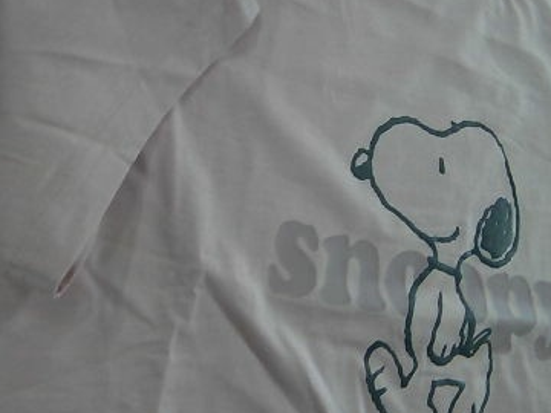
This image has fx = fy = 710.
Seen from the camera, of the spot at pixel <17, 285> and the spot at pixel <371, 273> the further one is the spot at pixel <371, 273>.
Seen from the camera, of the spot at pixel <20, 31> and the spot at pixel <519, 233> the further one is the spot at pixel <519, 233>.
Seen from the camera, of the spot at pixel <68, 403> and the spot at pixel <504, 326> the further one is the spot at pixel <504, 326>.
